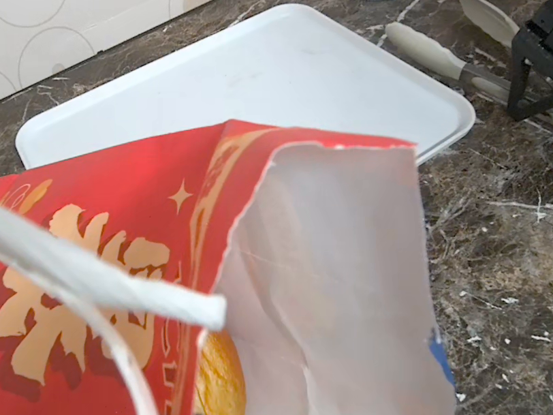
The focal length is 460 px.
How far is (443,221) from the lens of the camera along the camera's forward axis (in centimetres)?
40.2

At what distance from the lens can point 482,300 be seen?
362 millimetres

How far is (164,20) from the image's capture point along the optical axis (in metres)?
0.61

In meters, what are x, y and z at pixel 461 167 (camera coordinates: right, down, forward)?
(0.151, -0.034, 0.439)

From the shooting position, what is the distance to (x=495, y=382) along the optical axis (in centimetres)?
32.9

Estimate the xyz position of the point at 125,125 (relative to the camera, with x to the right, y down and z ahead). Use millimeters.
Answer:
(-157, -79, 447)

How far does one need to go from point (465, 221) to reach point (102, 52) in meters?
0.45

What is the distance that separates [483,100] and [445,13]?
15.3 centimetres

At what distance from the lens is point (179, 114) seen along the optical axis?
0.46m

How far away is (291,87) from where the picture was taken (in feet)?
1.61

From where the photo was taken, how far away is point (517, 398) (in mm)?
324

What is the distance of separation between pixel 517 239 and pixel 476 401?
130 mm

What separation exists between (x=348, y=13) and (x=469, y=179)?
0.869 ft

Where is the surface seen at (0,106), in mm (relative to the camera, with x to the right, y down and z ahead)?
(-315, -108, 464)

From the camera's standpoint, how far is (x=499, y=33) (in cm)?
54.9

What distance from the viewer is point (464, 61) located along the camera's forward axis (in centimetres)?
53.2
